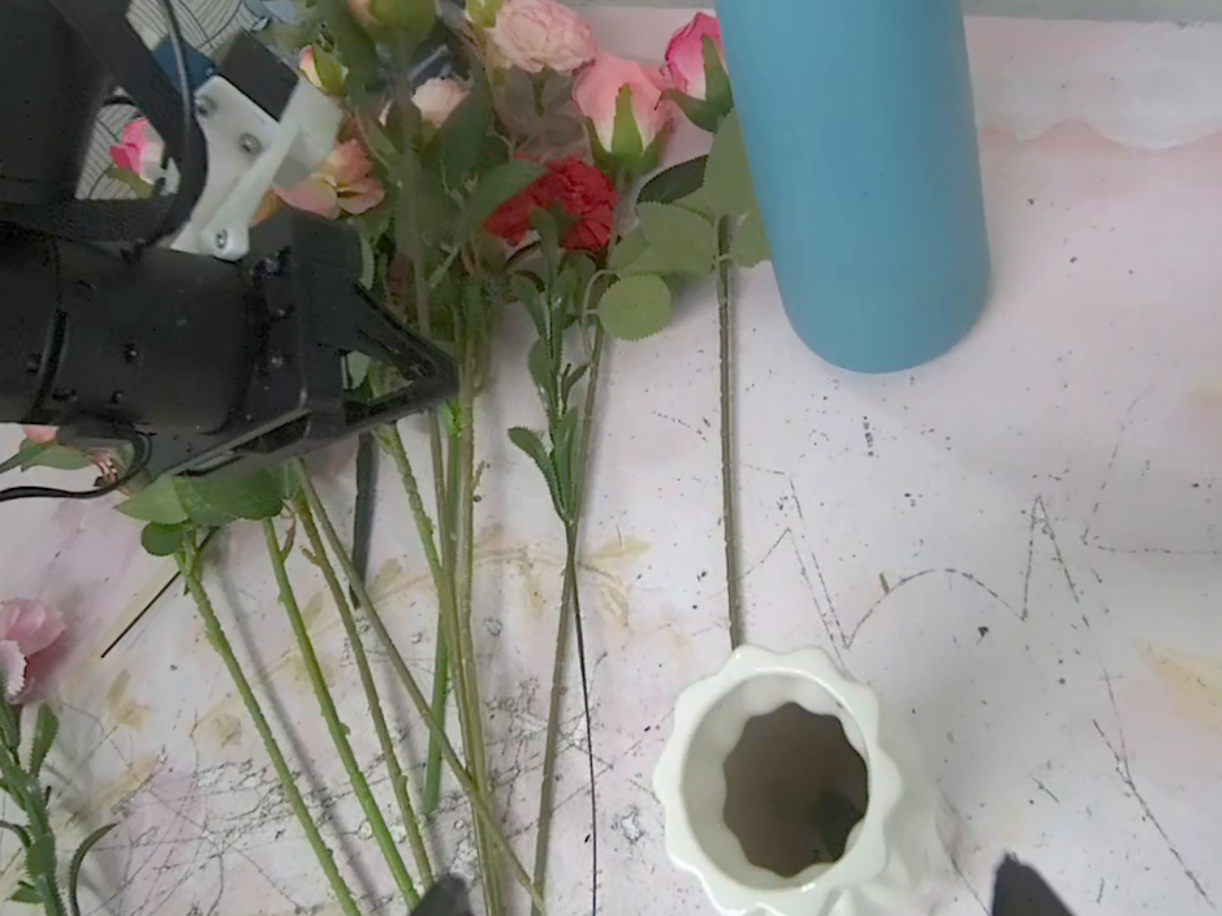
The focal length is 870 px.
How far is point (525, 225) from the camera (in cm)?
45.0
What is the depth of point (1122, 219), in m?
0.416
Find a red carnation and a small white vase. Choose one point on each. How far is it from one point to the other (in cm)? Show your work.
Red carnation: pixel (571, 186), depth ≈ 45.1 cm
Small white vase: pixel (876, 890), depth ≈ 18.2 cm
Gap in the image plane ≈ 23.2 cm
Depth gap = 45.1 - 18.2 = 26.9 cm
Straight-line distance = sqrt(gap in the image plane^2 + depth gap^2) = sqrt(23.2^2 + 26.9^2) = 35.5 cm
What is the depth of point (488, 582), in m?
0.427
